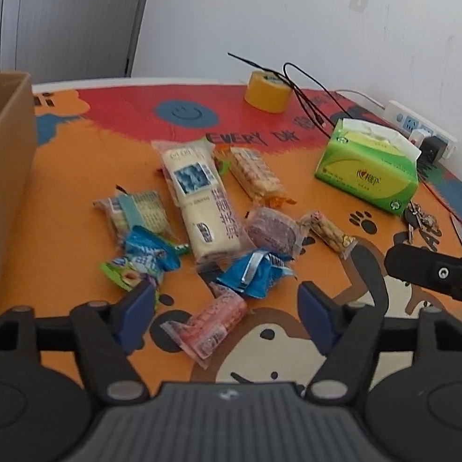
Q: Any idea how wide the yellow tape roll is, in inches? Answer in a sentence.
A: I'd estimate 3.1 in.
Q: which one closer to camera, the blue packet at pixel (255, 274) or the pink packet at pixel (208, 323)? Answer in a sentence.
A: Pretty sure it's the pink packet.
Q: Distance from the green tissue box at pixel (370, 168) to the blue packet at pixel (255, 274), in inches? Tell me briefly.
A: Looks like 9.5 in.
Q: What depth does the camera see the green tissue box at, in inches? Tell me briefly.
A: Around 16.4 in.
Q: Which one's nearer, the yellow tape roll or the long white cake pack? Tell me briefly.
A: The long white cake pack, I think.
